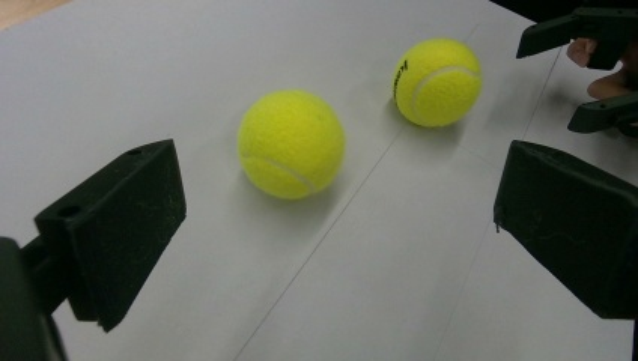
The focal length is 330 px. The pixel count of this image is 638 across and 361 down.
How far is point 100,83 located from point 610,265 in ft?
0.982

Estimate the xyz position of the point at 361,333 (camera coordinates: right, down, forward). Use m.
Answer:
(0.025, 0.087, 0.186)

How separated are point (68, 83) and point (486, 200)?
326 mm

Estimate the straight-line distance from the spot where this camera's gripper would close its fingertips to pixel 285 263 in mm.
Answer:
110

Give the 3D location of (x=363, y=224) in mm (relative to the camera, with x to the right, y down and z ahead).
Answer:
(30, 30, 222)

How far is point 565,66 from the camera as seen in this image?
36.0cm

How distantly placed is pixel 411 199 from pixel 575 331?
13.1 cm

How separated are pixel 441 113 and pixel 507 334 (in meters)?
0.153

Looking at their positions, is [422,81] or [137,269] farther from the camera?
[422,81]

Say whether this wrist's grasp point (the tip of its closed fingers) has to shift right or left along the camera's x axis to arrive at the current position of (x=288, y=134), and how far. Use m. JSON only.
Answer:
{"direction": "left", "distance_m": 0.021}

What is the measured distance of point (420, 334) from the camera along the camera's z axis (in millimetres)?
191

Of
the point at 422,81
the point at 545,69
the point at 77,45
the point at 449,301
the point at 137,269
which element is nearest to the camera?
the point at 137,269

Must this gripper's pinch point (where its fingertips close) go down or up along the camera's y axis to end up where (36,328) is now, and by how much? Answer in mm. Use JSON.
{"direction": "down", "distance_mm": 24}

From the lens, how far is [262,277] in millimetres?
193

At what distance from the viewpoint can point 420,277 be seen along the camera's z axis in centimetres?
21.0

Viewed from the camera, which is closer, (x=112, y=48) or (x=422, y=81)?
(x=422, y=81)

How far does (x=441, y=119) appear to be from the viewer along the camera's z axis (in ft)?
0.808

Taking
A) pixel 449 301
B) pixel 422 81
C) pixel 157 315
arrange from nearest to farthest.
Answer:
pixel 157 315 < pixel 449 301 < pixel 422 81

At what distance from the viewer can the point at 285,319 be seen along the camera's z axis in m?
0.183

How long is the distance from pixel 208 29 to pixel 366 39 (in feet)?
0.498

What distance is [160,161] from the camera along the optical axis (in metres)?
0.081

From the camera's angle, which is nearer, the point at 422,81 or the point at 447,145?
the point at 422,81

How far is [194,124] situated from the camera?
240 mm

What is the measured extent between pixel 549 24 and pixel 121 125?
335 millimetres

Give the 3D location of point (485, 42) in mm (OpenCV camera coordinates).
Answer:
(185, -154, 361)

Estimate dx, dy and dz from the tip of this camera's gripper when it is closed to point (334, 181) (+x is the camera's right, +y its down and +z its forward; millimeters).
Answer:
(7, 5, 128)

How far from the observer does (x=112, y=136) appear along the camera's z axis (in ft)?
0.733
